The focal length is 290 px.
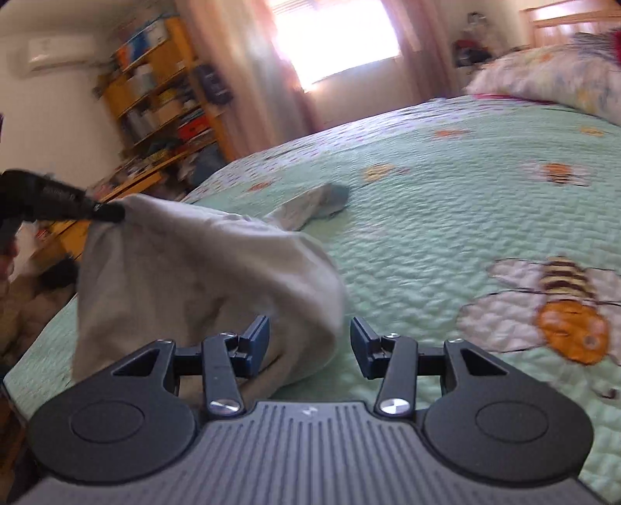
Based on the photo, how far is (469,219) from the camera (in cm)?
31.1

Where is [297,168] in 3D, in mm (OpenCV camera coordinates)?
(-43, -266, 888)

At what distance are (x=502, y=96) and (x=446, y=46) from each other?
118.9cm

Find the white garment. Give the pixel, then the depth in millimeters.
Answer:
(202, 272), 174 millimeters

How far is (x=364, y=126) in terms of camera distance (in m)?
1.261

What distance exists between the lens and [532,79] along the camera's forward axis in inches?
27.91

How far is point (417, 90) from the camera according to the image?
2035 millimetres

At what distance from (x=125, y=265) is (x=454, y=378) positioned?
204mm

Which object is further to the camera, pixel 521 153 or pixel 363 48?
pixel 363 48

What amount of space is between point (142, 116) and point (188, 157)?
0.614 meters

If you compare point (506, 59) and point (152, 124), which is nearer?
point (506, 59)

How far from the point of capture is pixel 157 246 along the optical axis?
0.178 metres

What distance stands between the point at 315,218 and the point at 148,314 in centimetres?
33.9

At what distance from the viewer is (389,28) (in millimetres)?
1883

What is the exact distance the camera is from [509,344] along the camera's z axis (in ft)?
0.530

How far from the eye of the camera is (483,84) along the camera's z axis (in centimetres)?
113.8

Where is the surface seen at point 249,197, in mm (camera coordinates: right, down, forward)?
(-168, -148, 764)

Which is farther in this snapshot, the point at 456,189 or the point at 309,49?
the point at 309,49
